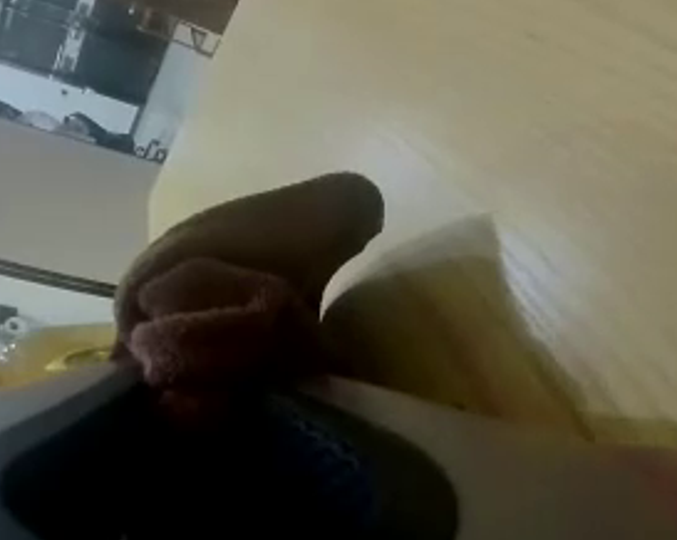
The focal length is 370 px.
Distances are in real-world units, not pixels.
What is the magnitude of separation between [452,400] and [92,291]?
1.559 metres

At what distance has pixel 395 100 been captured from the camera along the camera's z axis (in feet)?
0.560

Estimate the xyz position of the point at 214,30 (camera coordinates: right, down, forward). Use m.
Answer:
(-0.550, -1.173, 1.523)

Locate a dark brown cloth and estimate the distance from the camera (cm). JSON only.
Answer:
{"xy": [234, 276], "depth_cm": 10.0}

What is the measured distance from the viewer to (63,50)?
11.129 feet

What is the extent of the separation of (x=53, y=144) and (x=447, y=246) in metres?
2.052

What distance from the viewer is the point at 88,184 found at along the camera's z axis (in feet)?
4.915

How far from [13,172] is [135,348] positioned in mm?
1842

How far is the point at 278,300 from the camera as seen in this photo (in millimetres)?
102

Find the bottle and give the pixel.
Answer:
(55, 352)

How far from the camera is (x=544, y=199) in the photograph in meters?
0.121

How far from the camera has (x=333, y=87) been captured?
207mm

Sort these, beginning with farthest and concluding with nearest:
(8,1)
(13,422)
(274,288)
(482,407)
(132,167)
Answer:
(8,1)
(132,167)
(482,407)
(274,288)
(13,422)

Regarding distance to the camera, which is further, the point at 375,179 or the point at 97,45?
the point at 97,45

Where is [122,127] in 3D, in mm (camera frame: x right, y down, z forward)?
(-2975, -1966, 4383)

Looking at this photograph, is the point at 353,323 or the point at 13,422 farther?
the point at 353,323

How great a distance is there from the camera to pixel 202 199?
1.098 ft

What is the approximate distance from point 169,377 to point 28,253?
5.116 feet

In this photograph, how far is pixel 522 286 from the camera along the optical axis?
124 millimetres
